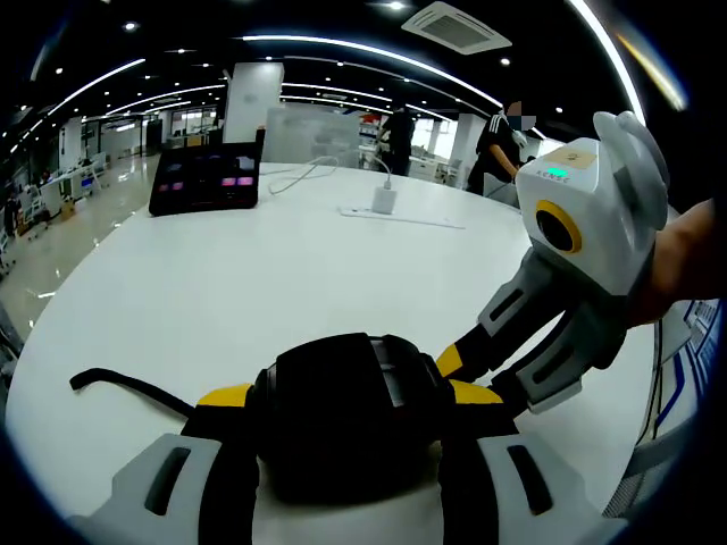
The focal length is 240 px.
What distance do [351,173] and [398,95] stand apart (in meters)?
5.477

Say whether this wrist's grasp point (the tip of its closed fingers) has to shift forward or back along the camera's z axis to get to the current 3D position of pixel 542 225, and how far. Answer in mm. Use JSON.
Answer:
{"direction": "back", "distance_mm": 24}

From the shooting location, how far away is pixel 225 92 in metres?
3.208

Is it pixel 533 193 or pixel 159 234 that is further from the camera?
pixel 159 234

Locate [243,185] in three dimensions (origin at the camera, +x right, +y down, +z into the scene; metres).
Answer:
(-0.218, -0.173, 0.402)

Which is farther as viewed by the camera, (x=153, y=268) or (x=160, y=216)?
(x=160, y=216)

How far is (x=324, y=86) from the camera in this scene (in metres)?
4.472

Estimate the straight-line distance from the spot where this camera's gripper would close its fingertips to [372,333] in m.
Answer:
0.095

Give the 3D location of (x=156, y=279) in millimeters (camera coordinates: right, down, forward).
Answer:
(-229, 5, 203)

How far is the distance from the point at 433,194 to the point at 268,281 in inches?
29.98

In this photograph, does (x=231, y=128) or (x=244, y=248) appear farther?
(x=231, y=128)

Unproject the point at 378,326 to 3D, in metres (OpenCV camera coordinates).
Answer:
(0.020, 0.047, 0.219)

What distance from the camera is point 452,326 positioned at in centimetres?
23.8

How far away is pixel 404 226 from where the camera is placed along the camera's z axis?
46.1 cm

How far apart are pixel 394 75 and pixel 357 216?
205.44 inches

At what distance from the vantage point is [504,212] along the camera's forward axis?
37.66 inches

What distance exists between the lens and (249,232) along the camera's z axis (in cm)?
33.2

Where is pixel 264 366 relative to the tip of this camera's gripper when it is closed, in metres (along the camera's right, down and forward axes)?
(-0.072, 0.008, 0.043)

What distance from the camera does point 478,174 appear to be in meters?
1.311

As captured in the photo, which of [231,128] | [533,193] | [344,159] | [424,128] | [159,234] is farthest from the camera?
[424,128]

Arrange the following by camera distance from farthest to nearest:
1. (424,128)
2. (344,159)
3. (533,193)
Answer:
(424,128), (344,159), (533,193)

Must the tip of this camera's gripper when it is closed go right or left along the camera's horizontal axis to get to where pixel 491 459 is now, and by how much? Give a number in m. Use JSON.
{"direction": "right", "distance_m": 0.035}

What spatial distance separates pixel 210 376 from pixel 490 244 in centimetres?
55.8

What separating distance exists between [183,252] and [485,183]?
5.055ft

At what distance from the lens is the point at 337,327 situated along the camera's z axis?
20.9 cm

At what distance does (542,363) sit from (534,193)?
85 mm

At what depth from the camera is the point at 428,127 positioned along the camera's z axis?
5061 mm
